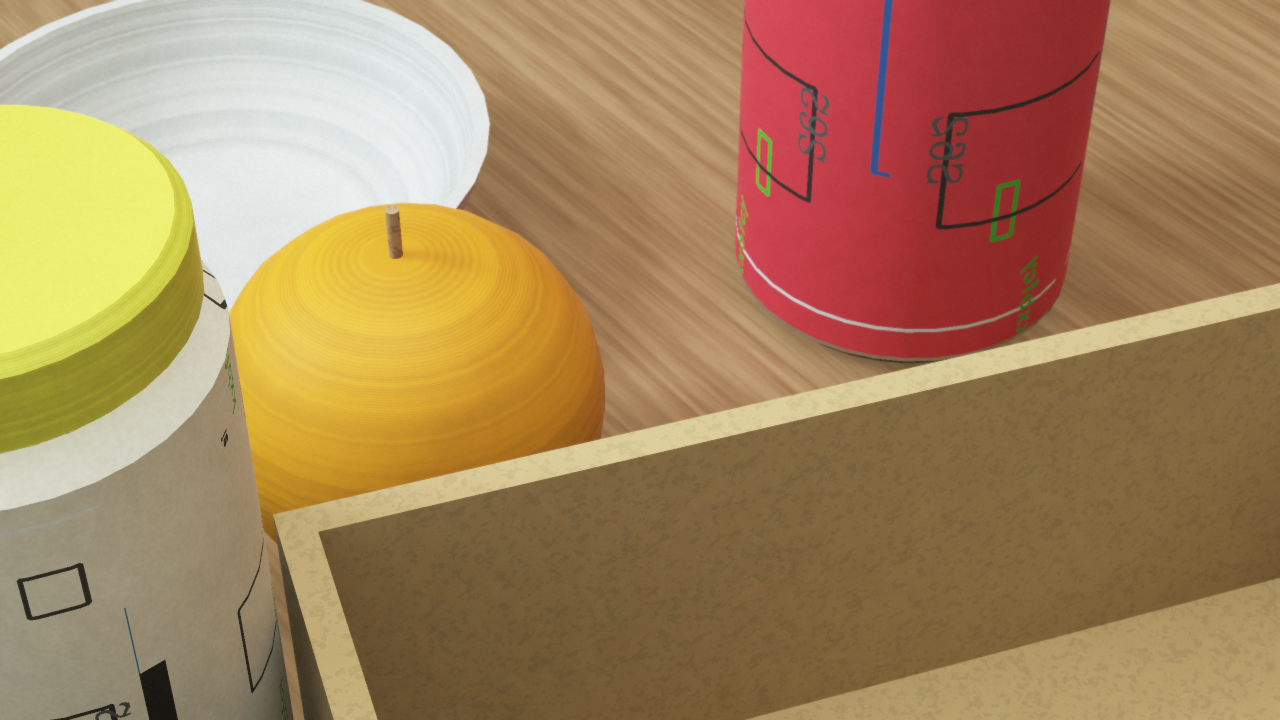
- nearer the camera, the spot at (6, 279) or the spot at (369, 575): spot at (6, 279)
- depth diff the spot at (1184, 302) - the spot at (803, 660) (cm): 10
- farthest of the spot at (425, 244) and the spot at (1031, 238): spot at (1031, 238)
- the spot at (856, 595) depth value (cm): 39
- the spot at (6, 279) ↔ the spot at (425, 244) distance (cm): 14
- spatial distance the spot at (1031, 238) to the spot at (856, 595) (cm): 11
